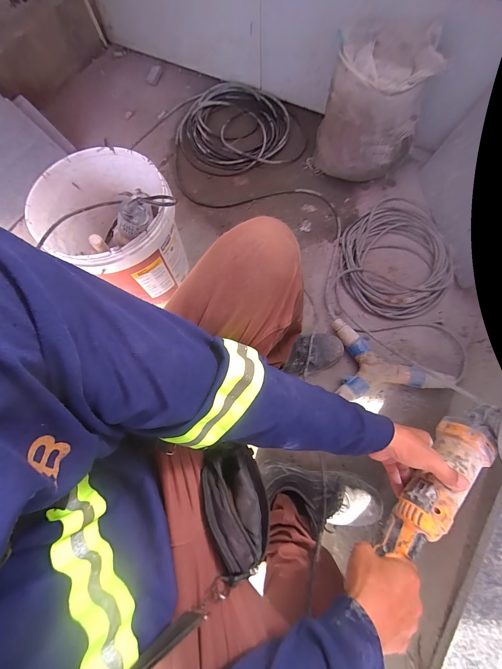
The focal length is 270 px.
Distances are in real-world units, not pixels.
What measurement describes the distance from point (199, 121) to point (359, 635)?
1.42m

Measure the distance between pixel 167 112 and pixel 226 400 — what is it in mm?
1317

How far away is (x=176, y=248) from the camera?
2.366ft

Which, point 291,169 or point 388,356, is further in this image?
point 291,169

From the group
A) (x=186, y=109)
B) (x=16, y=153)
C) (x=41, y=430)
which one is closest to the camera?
(x=41, y=430)

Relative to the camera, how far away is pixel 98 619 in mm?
210

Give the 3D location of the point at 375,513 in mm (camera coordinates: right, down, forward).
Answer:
(273, 394, 589)

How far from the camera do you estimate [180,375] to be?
225mm

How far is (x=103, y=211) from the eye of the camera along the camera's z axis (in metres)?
0.75

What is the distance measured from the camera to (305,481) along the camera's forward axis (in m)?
0.59

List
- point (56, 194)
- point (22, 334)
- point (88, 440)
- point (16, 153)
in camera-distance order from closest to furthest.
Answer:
point (22, 334) → point (88, 440) → point (56, 194) → point (16, 153)

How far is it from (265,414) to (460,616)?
424 mm

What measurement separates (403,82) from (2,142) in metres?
1.23

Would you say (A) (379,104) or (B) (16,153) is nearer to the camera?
(A) (379,104)

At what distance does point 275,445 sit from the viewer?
1.126ft

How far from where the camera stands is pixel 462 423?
443 millimetres

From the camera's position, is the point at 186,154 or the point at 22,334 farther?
the point at 186,154

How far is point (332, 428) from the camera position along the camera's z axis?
0.34 m

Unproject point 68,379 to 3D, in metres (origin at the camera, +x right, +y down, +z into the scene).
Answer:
(-0.111, 0.028, 0.163)

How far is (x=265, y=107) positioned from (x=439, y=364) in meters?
1.16

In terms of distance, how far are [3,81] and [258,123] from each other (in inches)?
35.73

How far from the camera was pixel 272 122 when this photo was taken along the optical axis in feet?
3.48

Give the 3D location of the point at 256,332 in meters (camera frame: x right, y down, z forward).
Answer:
(0.006, -0.003, 0.317)
